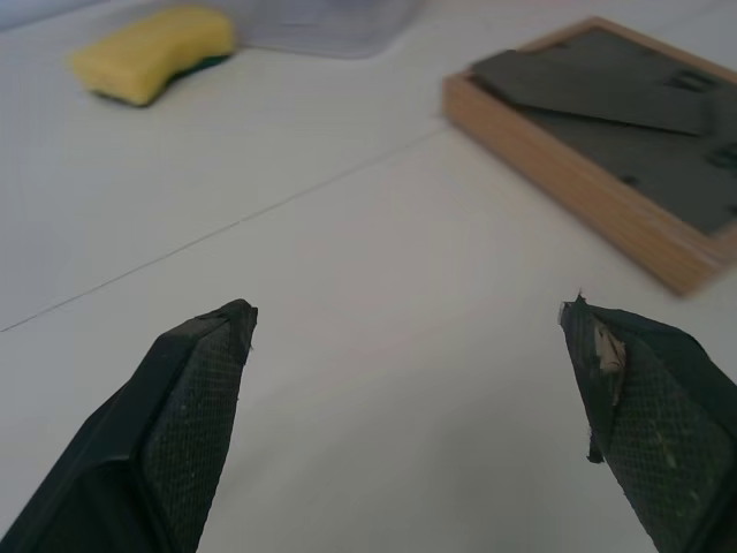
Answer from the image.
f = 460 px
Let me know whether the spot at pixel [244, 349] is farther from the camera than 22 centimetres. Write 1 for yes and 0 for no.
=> 0
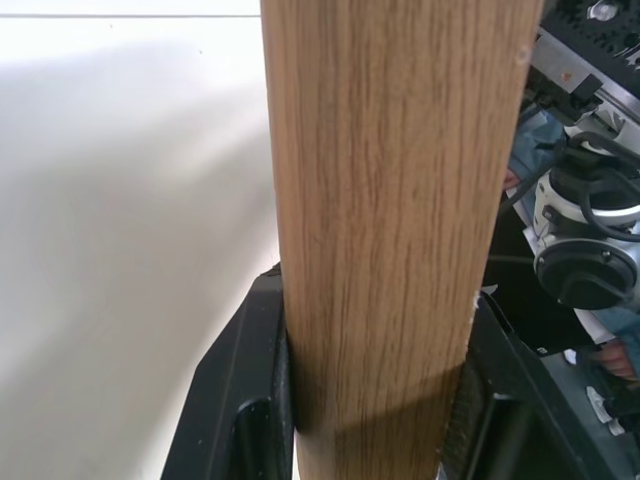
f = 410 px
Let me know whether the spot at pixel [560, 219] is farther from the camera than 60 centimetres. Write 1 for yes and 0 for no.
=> 0
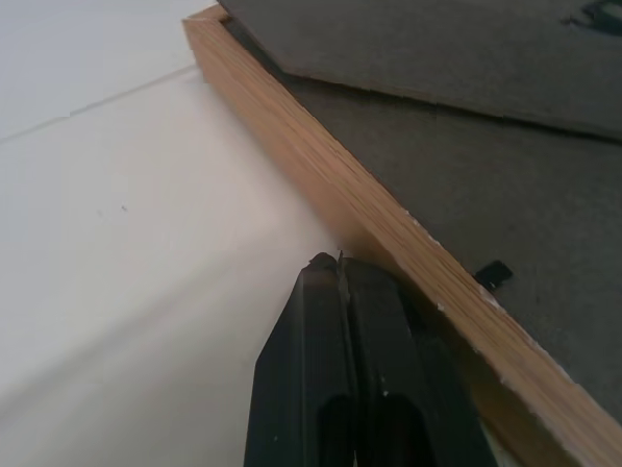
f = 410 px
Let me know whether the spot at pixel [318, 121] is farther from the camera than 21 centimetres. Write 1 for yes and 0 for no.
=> 0
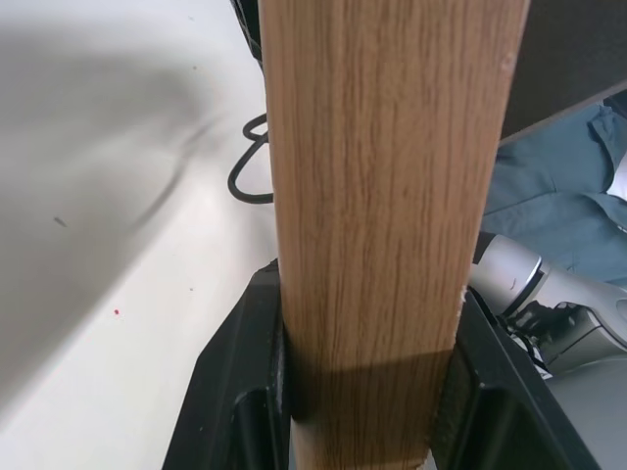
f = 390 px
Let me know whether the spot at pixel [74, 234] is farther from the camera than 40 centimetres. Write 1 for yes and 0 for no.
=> 0
